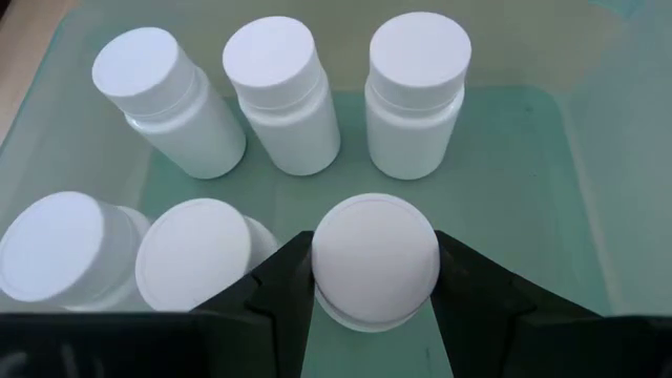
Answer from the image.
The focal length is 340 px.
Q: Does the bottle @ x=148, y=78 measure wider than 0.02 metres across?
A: yes
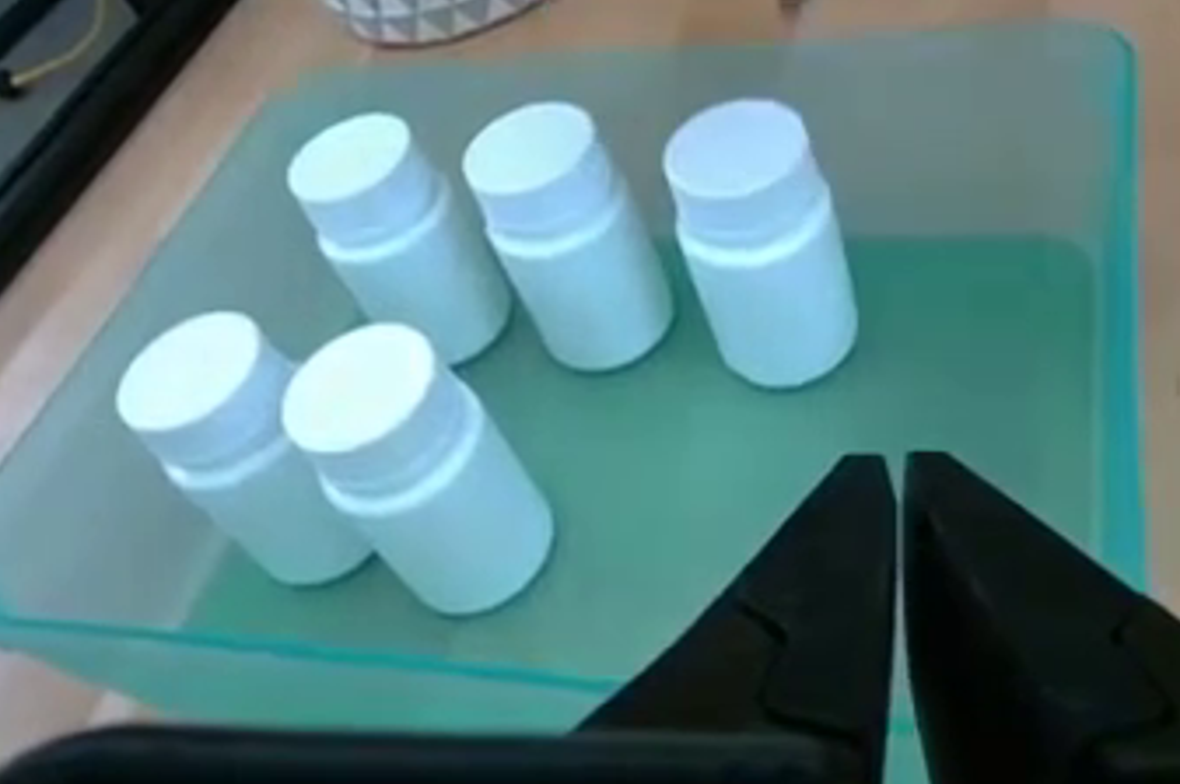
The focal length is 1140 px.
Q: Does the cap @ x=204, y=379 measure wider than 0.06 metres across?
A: no
